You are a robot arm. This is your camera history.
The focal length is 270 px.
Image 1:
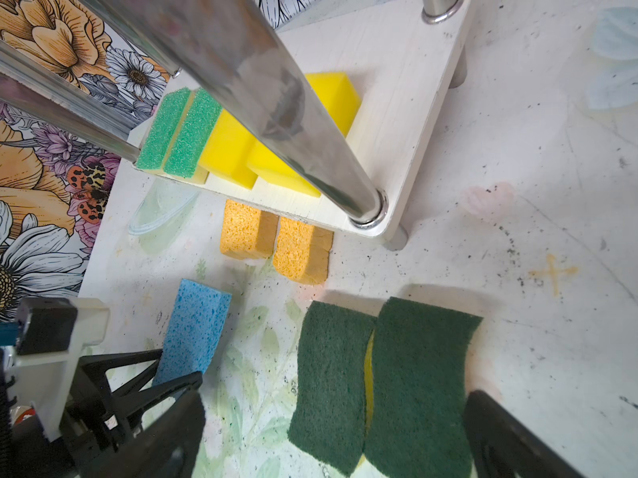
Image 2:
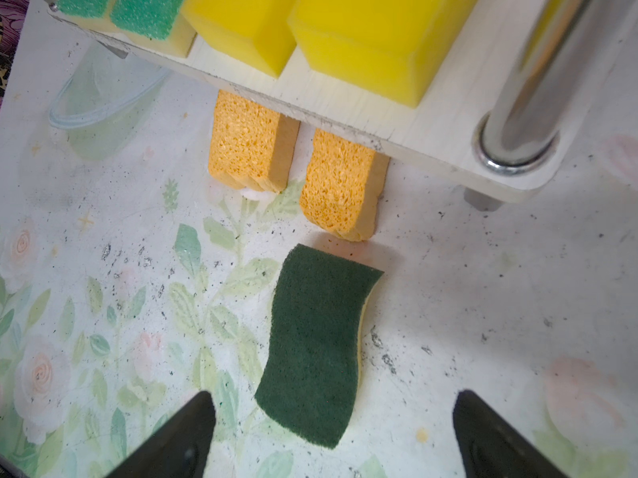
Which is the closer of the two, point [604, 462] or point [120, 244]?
Point [604, 462] is the nearer one.

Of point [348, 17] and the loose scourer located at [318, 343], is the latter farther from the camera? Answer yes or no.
yes

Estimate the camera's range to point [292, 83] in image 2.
Maybe 16.7 cm.

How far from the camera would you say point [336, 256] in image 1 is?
Its depth is about 27.4 cm.

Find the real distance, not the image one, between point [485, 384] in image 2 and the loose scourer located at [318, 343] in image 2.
The distance is about 10.5 cm.

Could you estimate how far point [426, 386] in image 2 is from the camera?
It's roughly 16.5 cm from the lens.

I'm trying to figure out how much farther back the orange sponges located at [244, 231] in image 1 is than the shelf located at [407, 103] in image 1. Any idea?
Depth difference is 11.5 cm.

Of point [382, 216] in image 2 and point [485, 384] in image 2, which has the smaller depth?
Point [485, 384] in image 2.

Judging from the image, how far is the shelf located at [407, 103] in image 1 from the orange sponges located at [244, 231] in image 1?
I'd say 20.8 cm.

